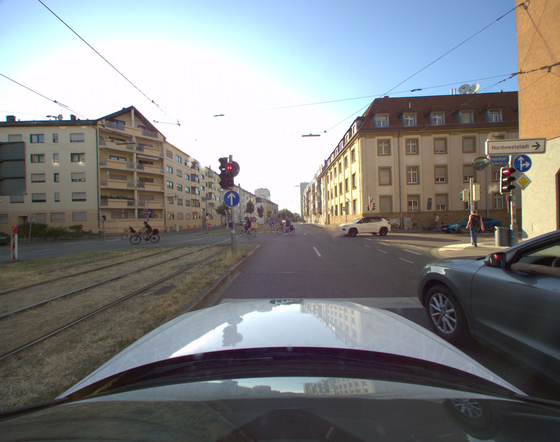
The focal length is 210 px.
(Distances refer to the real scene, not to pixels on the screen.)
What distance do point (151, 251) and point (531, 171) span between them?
17.1 metres

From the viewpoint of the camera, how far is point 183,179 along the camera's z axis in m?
42.6

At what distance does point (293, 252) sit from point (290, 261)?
2044 mm

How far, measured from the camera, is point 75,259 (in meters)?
8.59

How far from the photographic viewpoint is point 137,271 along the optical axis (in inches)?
245

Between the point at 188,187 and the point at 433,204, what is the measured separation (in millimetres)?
43146

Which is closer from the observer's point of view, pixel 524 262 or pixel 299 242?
pixel 524 262

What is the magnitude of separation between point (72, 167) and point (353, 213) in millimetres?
39905

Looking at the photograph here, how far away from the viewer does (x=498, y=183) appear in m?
24.6

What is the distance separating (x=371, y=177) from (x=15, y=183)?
87.8 feet

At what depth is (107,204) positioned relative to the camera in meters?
28.9

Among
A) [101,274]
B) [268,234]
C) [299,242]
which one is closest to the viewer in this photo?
[101,274]

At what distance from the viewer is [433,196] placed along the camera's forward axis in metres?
24.8

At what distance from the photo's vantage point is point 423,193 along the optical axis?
24800 millimetres

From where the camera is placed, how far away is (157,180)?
115ft

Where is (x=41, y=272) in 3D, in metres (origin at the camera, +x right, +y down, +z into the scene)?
(-7.43, 1.60, 6.42)

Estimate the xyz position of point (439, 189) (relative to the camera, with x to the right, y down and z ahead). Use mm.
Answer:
(18380, -3484, 24745)

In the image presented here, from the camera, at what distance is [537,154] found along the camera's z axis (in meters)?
8.02

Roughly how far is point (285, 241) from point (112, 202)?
2858 centimetres

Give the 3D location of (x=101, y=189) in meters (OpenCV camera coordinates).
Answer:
(-25.90, -4.29, 29.75)

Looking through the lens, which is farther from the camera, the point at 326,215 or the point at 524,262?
the point at 326,215

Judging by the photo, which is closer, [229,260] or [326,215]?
[229,260]

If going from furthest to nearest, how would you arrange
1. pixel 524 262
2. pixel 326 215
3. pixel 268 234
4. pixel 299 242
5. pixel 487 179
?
pixel 326 215 > pixel 487 179 > pixel 268 234 > pixel 299 242 > pixel 524 262
